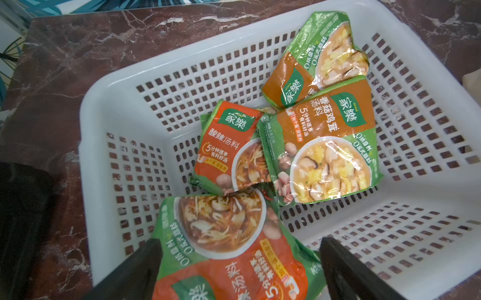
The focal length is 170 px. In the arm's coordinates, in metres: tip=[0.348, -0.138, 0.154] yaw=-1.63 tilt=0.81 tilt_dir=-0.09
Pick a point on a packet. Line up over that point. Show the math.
Packet: at (319, 144)
Spot straight below the gripper: (237, 230)
Error right in the image ≈ 0.103 m
Error up in the image ≈ 0.090 m
Image right, in the arm's axes = (cos(yaw), sin(yaw)) = (cos(-1.63), sin(-1.63)) = (-0.059, -0.998)
Image up, in the arm's axes = (-sin(yaw), cos(yaw)) = (0.998, -0.059)
Move = error right × image right + error up × image up = 0.103 × (-0.059, -0.998) + 0.090 × (0.998, -0.059) = (0.084, -0.108) m
New position = tip + move = (0.348, -0.138) + (0.084, -0.108) = (0.432, -0.246) m
Distance to move = √(0.084² + (-0.108)²) = 0.137 m
Lined up already (within 0.02 m)? 0.137 ≥ 0.02, so no
